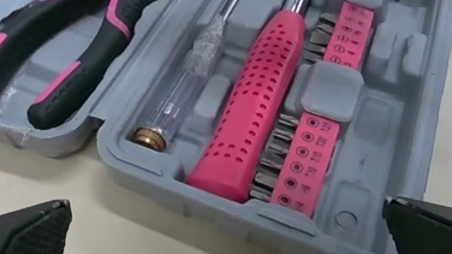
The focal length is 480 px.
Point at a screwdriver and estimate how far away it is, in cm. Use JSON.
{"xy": [160, 124], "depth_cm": 18.5}
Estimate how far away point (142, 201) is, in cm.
17.8
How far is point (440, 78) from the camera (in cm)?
19.8
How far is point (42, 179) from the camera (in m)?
0.182
